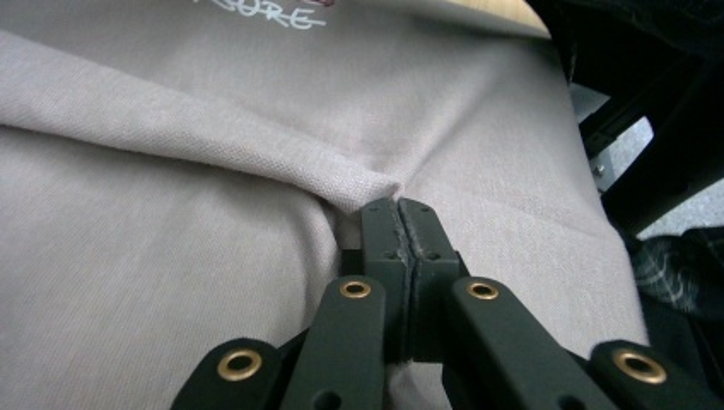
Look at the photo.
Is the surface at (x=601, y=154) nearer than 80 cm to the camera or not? no
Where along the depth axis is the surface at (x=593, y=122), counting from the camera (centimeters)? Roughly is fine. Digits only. 115
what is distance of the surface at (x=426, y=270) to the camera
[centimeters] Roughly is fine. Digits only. 8
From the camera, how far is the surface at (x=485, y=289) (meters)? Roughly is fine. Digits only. 0.07
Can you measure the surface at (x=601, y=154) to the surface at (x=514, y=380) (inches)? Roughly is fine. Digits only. 58
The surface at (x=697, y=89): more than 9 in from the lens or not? yes
